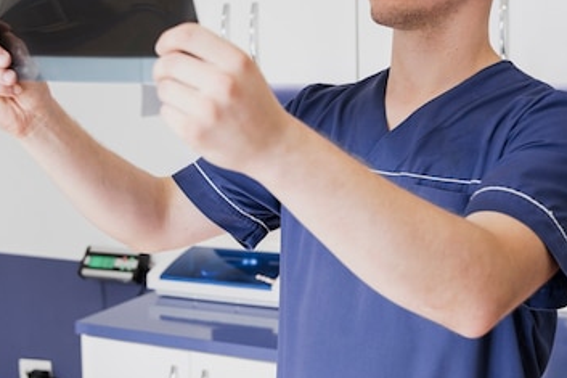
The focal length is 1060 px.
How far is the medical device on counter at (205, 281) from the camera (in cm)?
264.6
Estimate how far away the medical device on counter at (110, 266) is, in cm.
295.9
